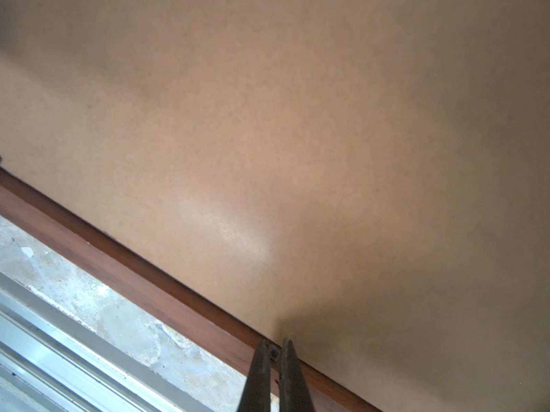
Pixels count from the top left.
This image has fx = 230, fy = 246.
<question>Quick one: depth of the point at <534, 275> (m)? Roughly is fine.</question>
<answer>0.08 m, roughly.</answer>
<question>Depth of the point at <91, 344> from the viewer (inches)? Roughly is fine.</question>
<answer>Maybe 6 in.</answer>
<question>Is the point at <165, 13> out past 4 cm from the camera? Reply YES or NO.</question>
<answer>YES</answer>
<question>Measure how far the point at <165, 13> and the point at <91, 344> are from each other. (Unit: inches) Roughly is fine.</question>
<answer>My estimate is 7 in.</answer>
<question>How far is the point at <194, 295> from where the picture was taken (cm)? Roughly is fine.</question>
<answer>It's about 11 cm away.</answer>
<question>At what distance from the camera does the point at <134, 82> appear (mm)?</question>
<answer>Its depth is about 98 mm.</answer>
